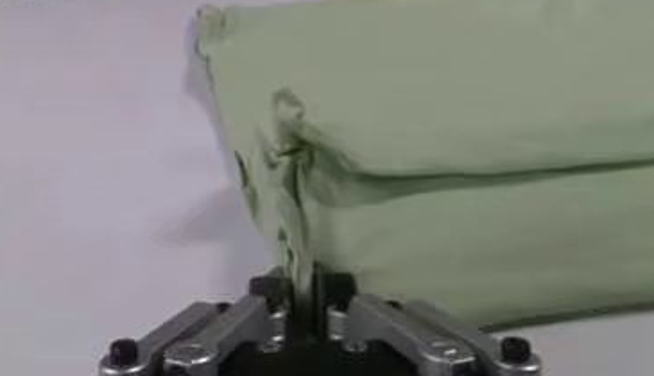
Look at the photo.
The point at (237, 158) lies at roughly 11.9 in from the camera.
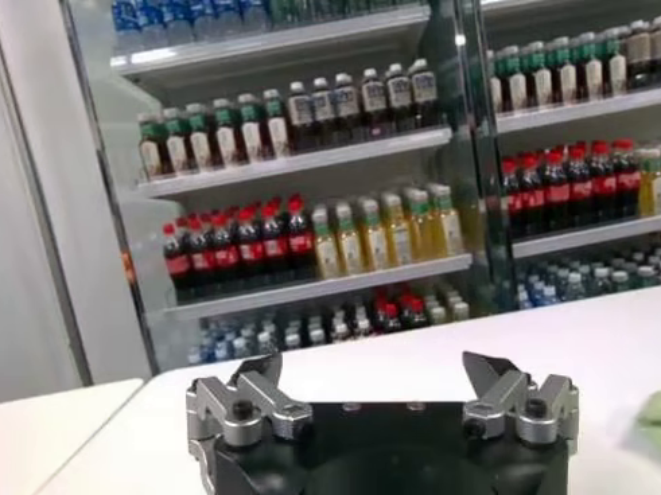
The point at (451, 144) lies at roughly 49.4 in from the camera.
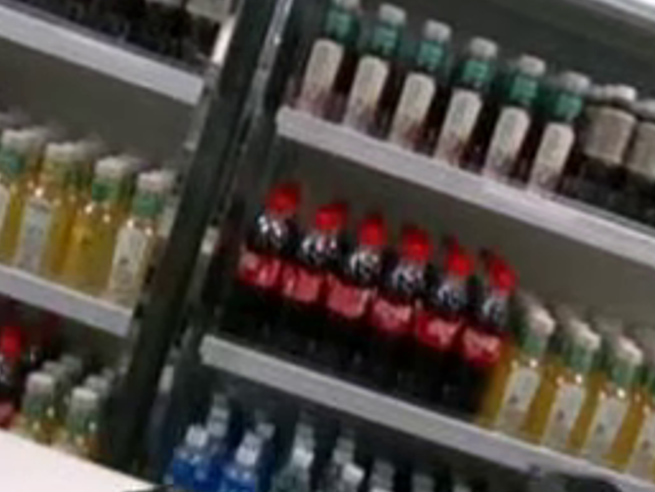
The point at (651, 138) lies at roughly 49.6 in from the camera.
